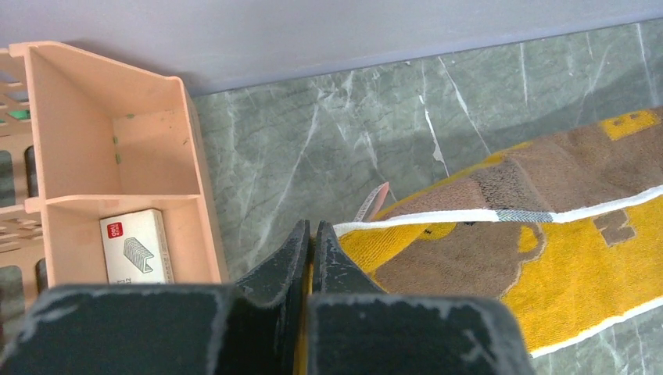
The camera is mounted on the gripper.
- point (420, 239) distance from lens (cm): 26
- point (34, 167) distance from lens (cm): 23
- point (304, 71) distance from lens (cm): 29
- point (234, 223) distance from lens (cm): 25
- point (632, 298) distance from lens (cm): 27
